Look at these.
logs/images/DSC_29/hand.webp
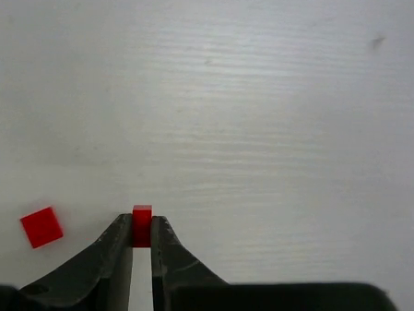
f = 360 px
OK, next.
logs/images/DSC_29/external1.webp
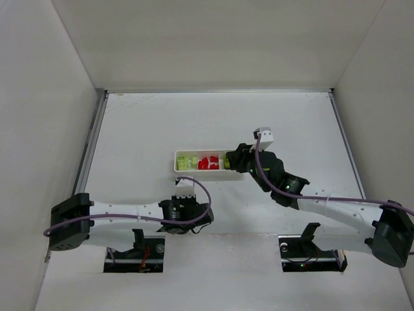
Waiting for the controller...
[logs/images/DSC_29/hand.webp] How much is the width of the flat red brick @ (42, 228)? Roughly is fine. 17 mm
